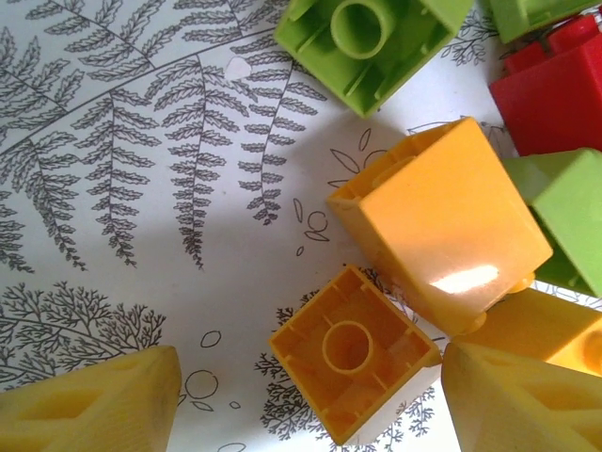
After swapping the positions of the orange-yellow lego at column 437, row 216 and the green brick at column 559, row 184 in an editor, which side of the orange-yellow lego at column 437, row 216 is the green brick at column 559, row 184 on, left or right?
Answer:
left
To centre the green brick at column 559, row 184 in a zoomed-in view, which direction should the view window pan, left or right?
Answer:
right
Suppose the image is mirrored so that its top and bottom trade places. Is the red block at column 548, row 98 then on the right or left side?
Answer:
right
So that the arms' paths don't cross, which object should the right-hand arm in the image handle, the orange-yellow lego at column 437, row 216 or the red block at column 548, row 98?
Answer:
the red block
